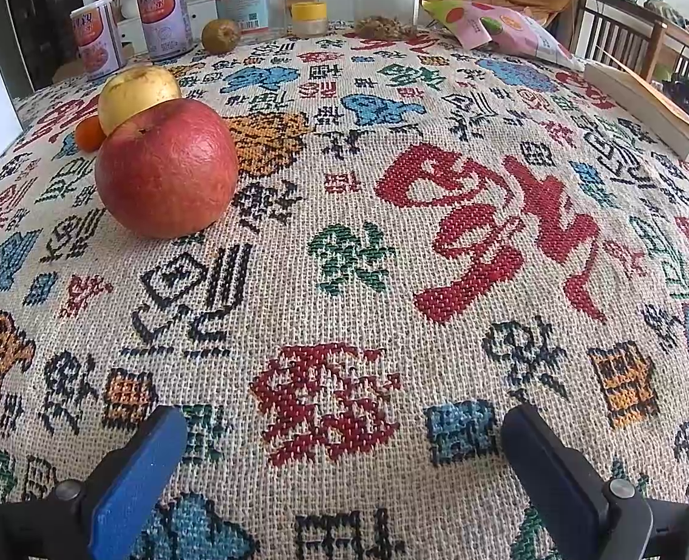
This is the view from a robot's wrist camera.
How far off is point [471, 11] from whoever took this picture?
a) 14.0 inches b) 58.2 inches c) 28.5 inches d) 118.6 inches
a
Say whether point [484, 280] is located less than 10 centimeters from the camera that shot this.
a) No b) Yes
a
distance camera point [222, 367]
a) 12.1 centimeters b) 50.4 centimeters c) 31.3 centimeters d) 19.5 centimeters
a
